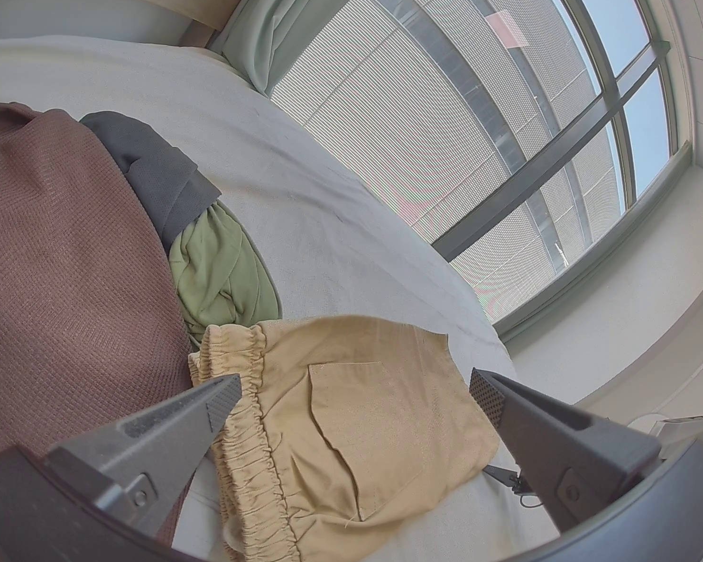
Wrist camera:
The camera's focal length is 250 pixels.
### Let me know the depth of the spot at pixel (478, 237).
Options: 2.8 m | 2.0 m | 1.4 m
1.4 m

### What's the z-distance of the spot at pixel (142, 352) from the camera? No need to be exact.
0.1 m.

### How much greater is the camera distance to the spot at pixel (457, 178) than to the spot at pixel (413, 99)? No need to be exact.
0.3 m.

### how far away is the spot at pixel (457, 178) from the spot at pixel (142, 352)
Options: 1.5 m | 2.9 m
1.5 m

